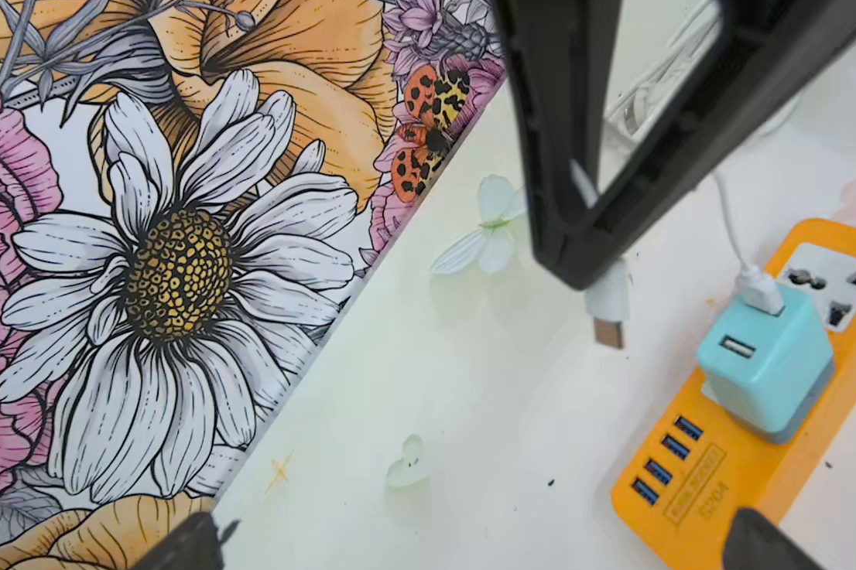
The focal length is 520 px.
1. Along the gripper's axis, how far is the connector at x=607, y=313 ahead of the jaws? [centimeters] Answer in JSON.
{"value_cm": 3.2}
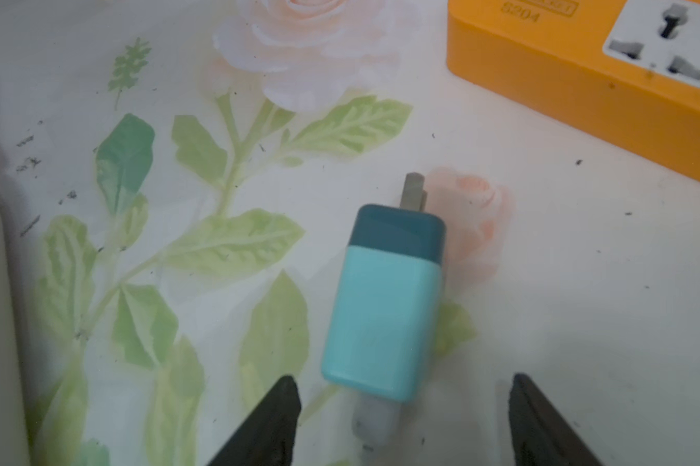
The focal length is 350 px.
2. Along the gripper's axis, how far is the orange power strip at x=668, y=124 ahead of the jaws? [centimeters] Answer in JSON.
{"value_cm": 5.5}
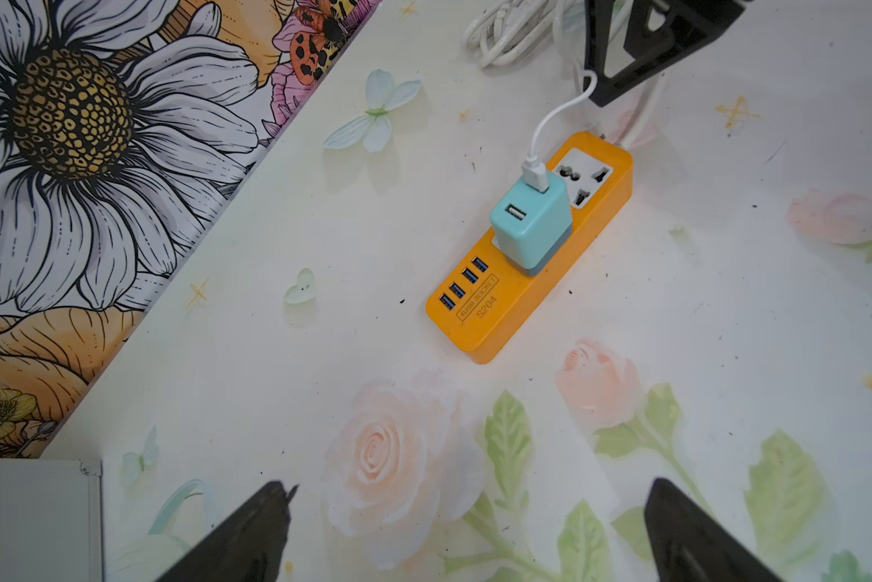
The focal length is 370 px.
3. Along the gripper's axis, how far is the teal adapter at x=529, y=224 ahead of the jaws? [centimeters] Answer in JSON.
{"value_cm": 12.5}
